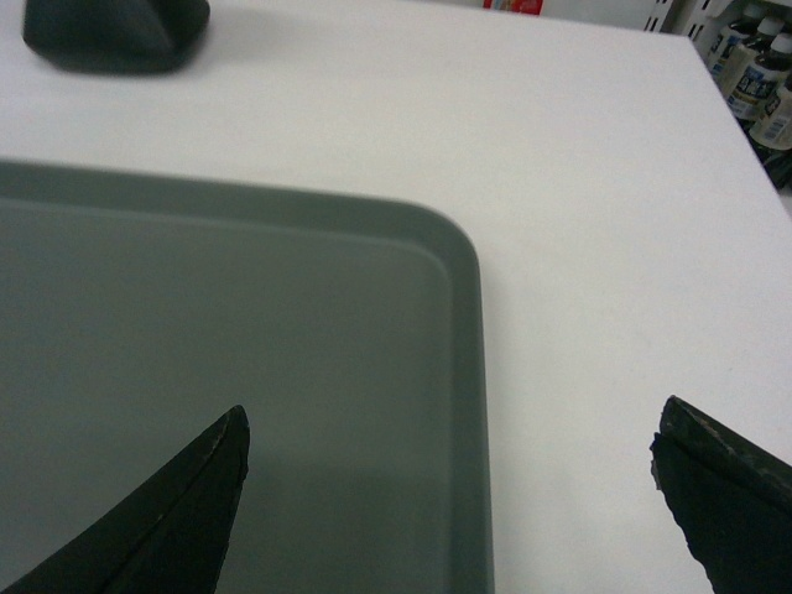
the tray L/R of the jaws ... Left.
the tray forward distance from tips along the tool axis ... 0.092 m.
